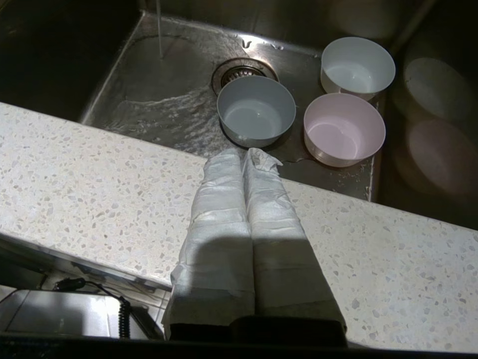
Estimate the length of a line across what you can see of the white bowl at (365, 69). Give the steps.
Physical size ≈ 12.4 cm
Edge pixels: (320, 60), (395, 75)
Apparent size = sqrt((395 - 320)^2 + (75 - 60)^2) = 76 px
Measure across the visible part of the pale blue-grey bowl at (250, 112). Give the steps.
Physical size ≈ 12.1 cm
Edge pixels: (221, 124), (291, 96)
Apparent size = sqrt((291 - 221)^2 + (124 - 96)^2) = 75 px
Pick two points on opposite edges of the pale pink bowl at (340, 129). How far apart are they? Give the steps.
Physical size ≈ 12.1 cm
Edge pixels: (304, 132), (385, 127)
Apparent size = sqrt((385 - 304)^2 + (132 - 127)^2) = 81 px
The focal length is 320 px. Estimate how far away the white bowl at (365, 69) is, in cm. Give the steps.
Depth = focal length * physical size / apparent size = 320 * 12.4 / 76 = 52.2 cm
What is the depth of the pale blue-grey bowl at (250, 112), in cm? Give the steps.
Depth = focal length * physical size / apparent size = 320 * 12.1 / 75 = 51.6 cm
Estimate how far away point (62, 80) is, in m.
0.454
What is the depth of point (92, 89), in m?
0.528
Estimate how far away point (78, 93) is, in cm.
49.6
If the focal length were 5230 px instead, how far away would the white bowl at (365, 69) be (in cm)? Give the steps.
Depth = focal length * physical size / apparent size = 5230 * 12.4 / 76 = 853.3 cm
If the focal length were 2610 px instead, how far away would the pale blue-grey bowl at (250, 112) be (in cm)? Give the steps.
Depth = focal length * physical size / apparent size = 2610 * 12.1 / 75 = 421.1 cm
